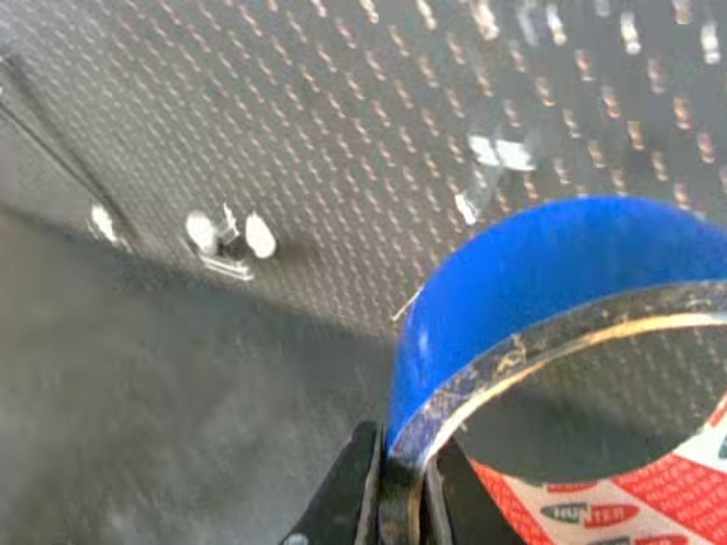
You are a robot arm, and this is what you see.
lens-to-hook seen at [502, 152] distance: 0.225 m
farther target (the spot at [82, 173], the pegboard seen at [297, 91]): The spot at [82, 173]
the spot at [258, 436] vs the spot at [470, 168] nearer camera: The spot at [470, 168]
